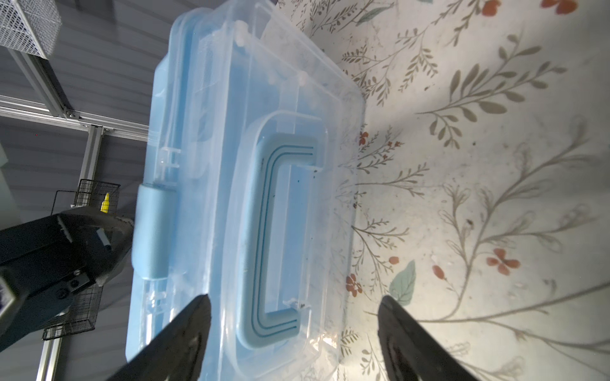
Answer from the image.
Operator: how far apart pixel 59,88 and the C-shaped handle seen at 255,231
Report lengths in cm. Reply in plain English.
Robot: My estimate is 87.4 centimetres.
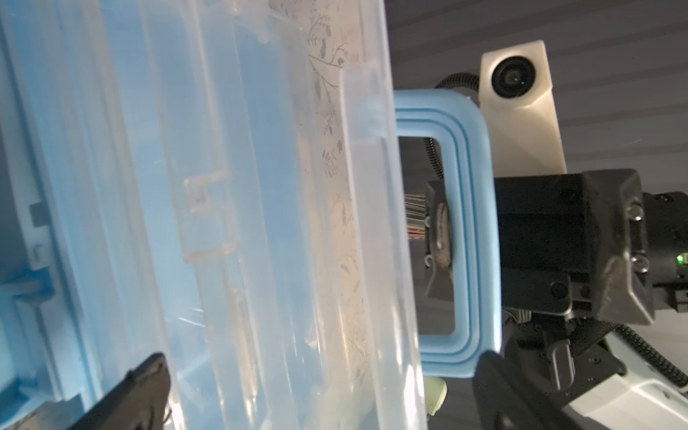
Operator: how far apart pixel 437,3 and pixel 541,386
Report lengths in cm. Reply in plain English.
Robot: My estimate is 63.0 centimetres.
